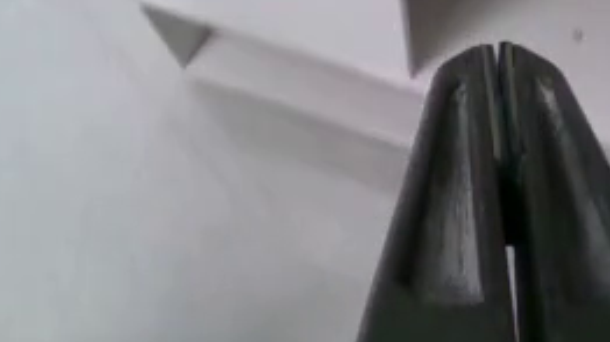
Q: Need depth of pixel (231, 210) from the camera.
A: Around 0.799 m
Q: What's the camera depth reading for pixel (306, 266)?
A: Around 0.759 m
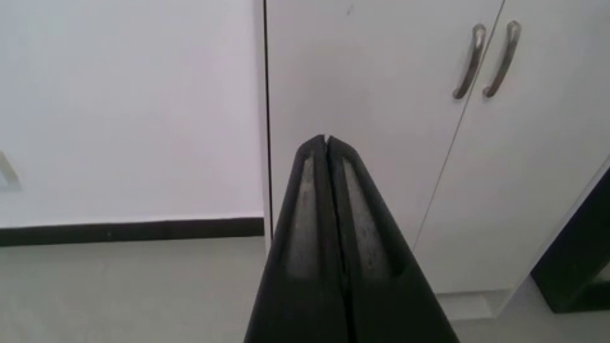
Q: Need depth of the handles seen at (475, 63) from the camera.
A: Around 0.453 m
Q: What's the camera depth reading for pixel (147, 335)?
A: Around 0.898 m
